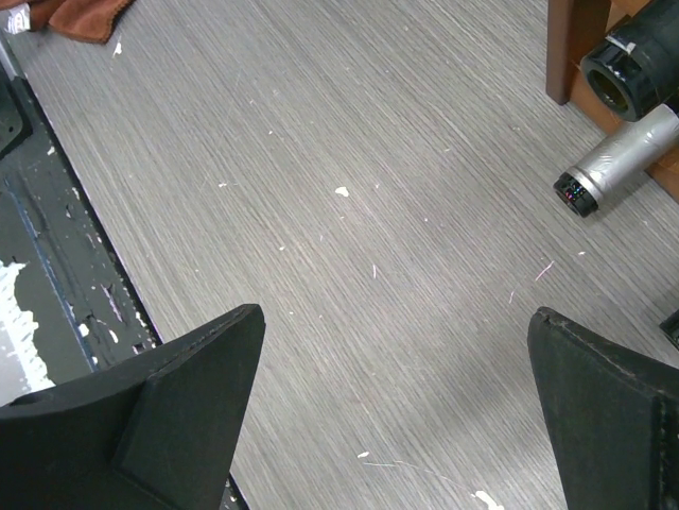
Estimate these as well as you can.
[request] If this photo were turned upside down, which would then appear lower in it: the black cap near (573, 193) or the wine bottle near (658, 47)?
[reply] the wine bottle
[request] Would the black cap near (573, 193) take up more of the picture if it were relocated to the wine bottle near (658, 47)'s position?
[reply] yes
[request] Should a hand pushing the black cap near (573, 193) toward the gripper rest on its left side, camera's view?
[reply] no
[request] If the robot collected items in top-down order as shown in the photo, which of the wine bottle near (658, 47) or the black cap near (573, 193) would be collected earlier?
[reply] the wine bottle
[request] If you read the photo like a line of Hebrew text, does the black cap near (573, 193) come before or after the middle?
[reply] before
